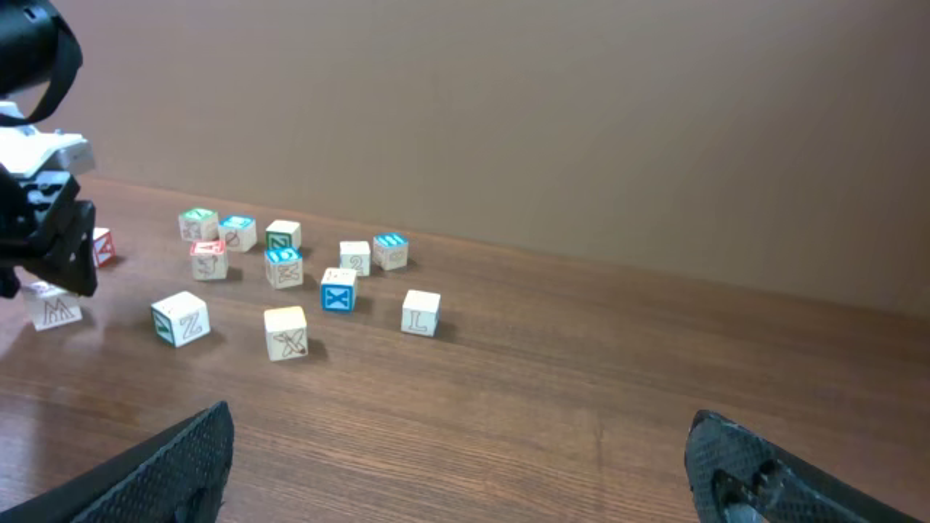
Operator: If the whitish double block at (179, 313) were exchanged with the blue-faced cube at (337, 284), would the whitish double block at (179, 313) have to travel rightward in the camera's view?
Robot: Yes
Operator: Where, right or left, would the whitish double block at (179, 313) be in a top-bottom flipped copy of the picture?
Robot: Left
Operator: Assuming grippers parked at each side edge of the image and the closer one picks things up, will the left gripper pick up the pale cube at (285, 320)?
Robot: Yes
